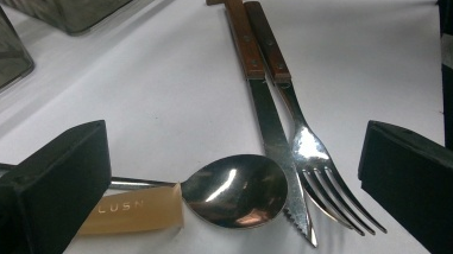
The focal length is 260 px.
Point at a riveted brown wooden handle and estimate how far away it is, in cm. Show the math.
Pixel: (244, 39)
Opposite edges: (234, 42), (253, 35)
Size in pixels = sqrt((253 - 234)^2 + (42 - 35)^2) = 20 px
Physical size: about 1.6 cm
Depth = focal length * physical size / size in pixels = 260 * 1.6 / 20 = 20.8 cm
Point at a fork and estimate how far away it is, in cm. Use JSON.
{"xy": [325, 185], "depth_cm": 13.3}
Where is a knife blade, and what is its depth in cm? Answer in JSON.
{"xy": [276, 144], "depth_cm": 14.7}
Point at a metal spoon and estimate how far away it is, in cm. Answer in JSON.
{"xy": [236, 190], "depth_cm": 12.2}
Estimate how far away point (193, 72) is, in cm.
18.7
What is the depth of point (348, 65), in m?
0.203
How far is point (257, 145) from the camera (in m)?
0.152
